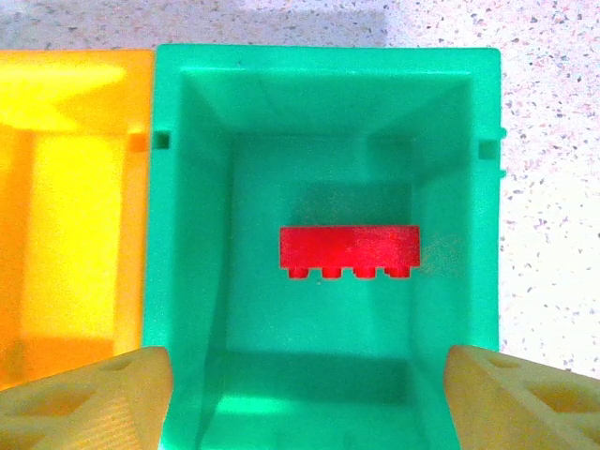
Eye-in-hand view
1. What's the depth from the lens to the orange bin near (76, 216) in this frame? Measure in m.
0.210 metres
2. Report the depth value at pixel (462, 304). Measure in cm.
12.6 centimetres
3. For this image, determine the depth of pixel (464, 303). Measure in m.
0.125 metres
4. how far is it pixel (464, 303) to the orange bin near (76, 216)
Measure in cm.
20.6 centimetres
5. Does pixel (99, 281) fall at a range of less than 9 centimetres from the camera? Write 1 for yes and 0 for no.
0
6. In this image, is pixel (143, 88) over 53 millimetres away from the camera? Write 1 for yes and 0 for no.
1
